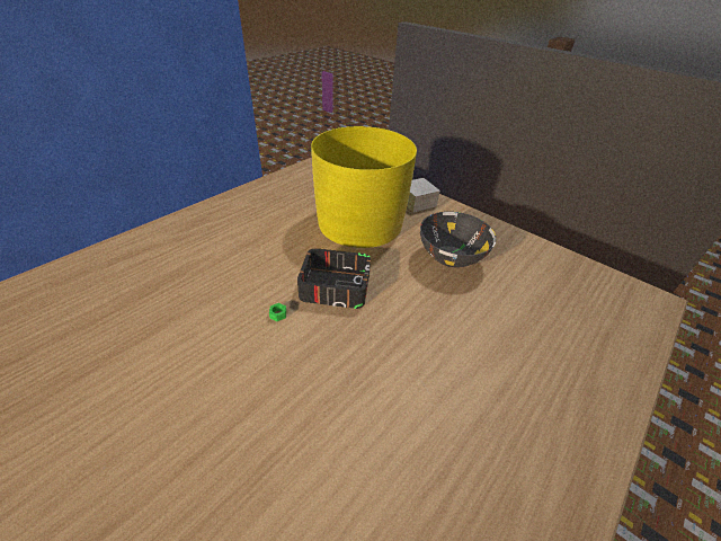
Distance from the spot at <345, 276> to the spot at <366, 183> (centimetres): 10.6
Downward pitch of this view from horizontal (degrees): 41
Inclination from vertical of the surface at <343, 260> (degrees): 0
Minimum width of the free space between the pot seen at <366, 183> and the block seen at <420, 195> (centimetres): 2.2
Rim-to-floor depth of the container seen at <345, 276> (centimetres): 2.2
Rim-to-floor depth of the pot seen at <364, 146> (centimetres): 10.5
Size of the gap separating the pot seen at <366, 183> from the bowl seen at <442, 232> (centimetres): 2.9
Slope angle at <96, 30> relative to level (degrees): 90
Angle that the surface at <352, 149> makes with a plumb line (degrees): 1
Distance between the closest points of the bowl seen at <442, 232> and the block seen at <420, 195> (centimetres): 6.6
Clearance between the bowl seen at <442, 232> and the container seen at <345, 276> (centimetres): 6.5
